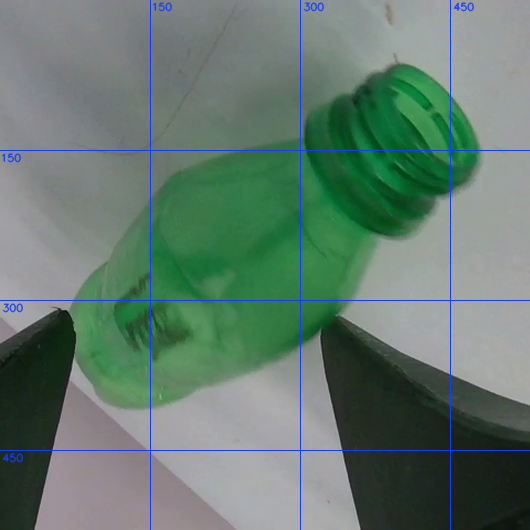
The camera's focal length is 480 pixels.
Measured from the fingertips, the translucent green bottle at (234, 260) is 4.6 centimetres away.
